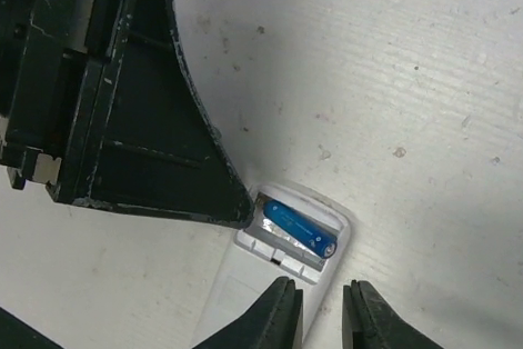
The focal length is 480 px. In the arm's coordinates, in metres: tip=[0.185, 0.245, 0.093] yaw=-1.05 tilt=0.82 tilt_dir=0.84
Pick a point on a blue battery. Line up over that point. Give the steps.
Blue battery: pixel (309, 233)
Where the gripper would land: (382, 245)
Gap right in the image ≈ -0.031 m
Gap up in the image ≈ 0.007 m
Image right, in the arm's axes = (cos(yaw), sin(yaw)) = (cos(-1.05), sin(-1.05)) = (0.498, -0.867)
Image up, in the arm's axes = (-sin(yaw), cos(yaw)) = (0.867, 0.498)
Move = gap right × image right + gap up × image up = -0.031 × (0.498, -0.867) + 0.007 × (0.867, 0.498) = (-0.009, 0.030) m
Target = tip + move = (0.185, 0.245) + (-0.009, 0.030) = (0.176, 0.275) m
Length of the move = √((-0.009)² + 0.030²) = 0.031 m
Lined up before the move (within 0.02 m)? 0.031 ≥ 0.02, so no
